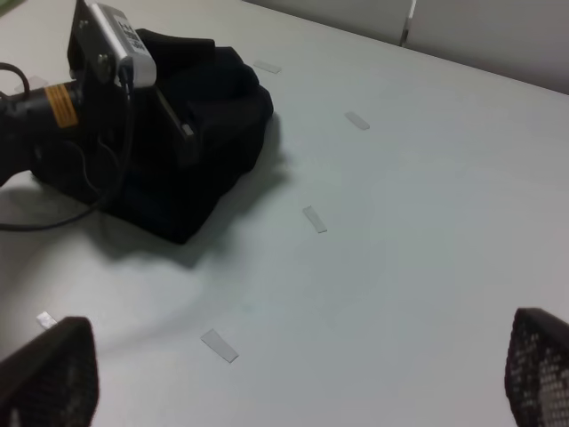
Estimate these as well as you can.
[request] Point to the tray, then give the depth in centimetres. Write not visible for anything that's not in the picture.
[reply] not visible
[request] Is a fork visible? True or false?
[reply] false
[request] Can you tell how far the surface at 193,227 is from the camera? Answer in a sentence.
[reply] Seen from the camera, the surface at 193,227 lies at a depth of 44.0 cm.
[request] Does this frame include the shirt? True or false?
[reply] true
